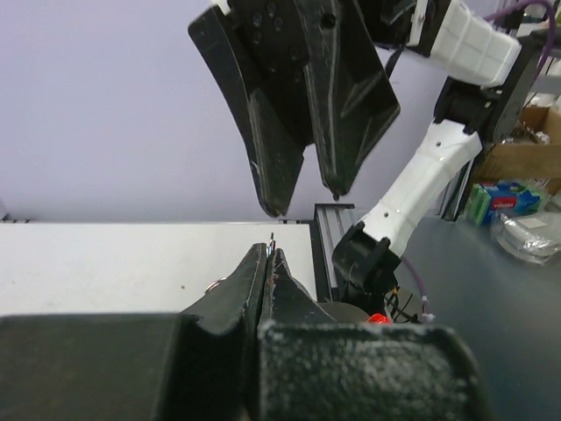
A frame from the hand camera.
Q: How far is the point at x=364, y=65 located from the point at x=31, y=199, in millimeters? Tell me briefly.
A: About 883 millimeters.
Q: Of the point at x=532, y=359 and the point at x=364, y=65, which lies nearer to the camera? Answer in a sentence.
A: That would be the point at x=364, y=65.
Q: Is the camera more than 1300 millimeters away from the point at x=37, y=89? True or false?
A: false
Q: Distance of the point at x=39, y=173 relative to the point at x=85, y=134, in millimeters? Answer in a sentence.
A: I get 158 millimeters.
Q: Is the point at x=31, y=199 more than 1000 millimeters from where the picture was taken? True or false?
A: false
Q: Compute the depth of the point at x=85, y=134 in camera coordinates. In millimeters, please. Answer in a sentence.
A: Its depth is about 712 millimeters.
